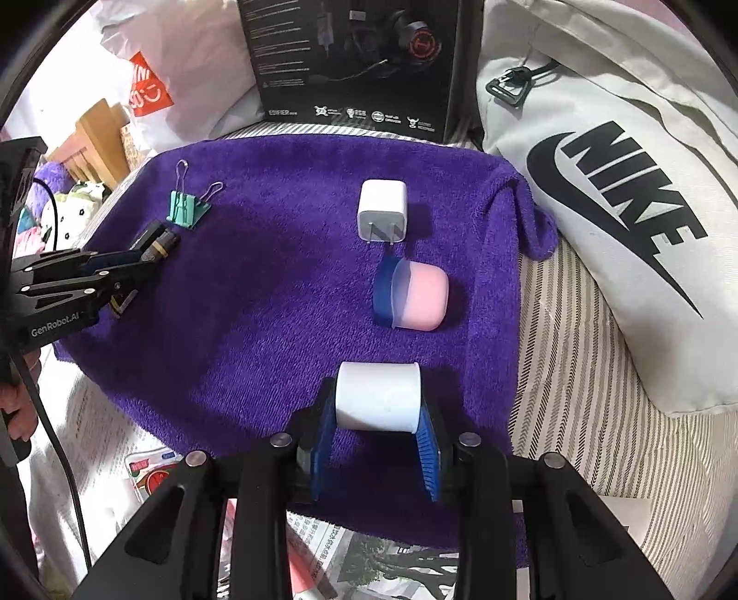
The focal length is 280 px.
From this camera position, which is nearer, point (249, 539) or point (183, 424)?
point (249, 539)

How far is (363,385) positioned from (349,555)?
8.5cm

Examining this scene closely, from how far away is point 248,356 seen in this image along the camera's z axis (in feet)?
0.45

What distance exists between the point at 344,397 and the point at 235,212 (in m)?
0.16

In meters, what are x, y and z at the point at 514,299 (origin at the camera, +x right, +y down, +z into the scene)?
(0.060, -0.006, 0.111)

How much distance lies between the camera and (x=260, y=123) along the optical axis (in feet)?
0.87

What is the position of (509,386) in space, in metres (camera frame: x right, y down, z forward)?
(0.050, 0.027, 0.095)

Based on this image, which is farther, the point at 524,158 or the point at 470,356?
the point at 524,158

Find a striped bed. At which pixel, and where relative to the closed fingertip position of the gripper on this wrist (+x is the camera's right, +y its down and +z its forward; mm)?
(577,393), offset (112, 7, -5)

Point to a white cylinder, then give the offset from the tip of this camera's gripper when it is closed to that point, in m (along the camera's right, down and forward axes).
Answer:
(378, 396), offset (0.000, -0.007, -0.028)

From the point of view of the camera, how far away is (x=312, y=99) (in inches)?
8.73

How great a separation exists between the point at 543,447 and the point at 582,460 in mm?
29

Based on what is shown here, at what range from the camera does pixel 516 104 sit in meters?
0.14

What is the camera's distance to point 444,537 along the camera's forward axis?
0.09m

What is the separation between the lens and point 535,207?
0.539 feet

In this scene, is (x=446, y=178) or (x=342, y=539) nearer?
(x=342, y=539)

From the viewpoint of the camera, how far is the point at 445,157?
0.514 ft

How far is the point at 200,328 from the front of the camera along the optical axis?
0.14m

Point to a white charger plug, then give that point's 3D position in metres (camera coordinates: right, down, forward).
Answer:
(382,210), at (0.004, -0.055, 0.143)

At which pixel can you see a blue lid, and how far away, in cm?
(383, 293), 12.9 cm

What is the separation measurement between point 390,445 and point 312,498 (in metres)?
0.06
